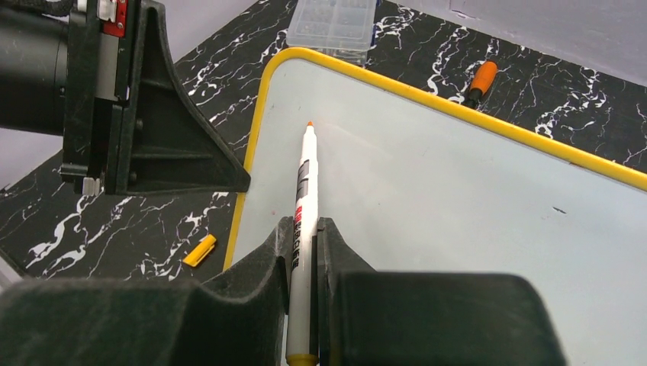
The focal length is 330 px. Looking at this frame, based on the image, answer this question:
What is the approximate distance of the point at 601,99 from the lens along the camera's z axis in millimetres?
490

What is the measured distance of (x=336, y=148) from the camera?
19.3 cm

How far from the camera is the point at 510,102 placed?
0.493 m

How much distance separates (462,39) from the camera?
572 millimetres

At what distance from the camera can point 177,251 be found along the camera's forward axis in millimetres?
387

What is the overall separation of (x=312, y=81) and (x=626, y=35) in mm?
564

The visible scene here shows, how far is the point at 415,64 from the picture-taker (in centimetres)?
54.2

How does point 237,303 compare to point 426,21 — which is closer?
point 237,303

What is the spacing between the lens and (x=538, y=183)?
151 millimetres

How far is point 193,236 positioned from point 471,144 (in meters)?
0.338

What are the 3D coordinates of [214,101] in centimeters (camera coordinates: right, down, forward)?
(-17.1, -13.3, 51.2)

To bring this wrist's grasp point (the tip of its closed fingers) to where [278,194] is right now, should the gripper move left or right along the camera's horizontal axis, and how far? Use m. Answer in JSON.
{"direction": "left", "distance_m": 0.023}

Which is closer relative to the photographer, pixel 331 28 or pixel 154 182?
pixel 154 182

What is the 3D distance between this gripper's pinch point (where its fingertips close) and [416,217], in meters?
0.067

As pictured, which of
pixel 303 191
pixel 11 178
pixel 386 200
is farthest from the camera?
pixel 11 178

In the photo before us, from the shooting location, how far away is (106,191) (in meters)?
0.168

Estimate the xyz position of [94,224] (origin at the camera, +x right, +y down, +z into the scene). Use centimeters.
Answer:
(-28.6, 4.8, 40.8)

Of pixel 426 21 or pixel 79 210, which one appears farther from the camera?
pixel 426 21

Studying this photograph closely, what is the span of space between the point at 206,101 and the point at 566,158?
483 millimetres

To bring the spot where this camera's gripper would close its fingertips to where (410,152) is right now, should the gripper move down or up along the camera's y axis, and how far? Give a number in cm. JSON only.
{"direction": "up", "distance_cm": 3.5}

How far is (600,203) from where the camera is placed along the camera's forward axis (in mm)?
143

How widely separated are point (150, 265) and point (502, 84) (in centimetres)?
55.7

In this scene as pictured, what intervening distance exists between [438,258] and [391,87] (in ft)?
0.312

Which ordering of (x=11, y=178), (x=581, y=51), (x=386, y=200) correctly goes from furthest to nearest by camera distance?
(x=581, y=51) > (x=11, y=178) > (x=386, y=200)

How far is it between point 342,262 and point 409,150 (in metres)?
0.101

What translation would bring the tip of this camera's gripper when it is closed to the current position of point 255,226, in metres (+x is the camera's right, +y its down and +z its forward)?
(-0.042, 0.012, 0.093)

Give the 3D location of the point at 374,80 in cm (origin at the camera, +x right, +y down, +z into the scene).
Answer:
(2.6, -5.5, 17.2)
